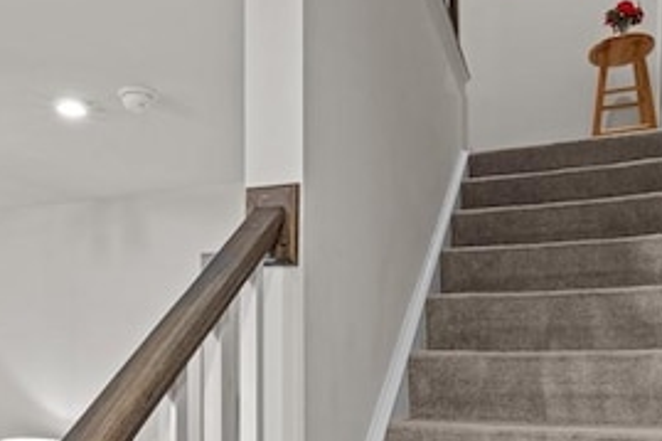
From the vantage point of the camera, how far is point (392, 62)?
89.9 inches

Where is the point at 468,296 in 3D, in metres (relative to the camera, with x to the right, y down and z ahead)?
(0.41, 0.24, 2.41)

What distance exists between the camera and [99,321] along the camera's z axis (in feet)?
14.9

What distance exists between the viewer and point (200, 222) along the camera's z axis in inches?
174

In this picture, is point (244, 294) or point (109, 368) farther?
point (109, 368)

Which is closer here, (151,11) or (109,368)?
(151,11)

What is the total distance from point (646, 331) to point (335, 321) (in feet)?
3.40

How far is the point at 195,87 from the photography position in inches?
116

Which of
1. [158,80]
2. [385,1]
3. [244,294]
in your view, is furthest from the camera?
[158,80]

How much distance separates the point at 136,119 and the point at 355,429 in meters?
1.96

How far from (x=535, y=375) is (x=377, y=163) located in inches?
27.1

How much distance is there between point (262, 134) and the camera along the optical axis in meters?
1.50

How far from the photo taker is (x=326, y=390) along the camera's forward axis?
1.57 meters

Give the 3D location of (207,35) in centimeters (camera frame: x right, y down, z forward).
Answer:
(-38, -55, 250)

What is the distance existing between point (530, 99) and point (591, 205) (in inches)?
81.9

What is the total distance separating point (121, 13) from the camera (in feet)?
7.77

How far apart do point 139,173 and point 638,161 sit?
2.38 meters

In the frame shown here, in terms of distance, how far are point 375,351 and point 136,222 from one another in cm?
292

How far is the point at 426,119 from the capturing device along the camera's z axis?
2764 millimetres

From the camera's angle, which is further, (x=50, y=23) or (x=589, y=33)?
(x=589, y=33)

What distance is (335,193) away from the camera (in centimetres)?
167

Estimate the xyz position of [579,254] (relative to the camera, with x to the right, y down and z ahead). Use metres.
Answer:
(0.78, 0.12, 2.55)

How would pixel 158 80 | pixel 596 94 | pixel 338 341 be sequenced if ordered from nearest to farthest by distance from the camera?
pixel 338 341 < pixel 158 80 < pixel 596 94
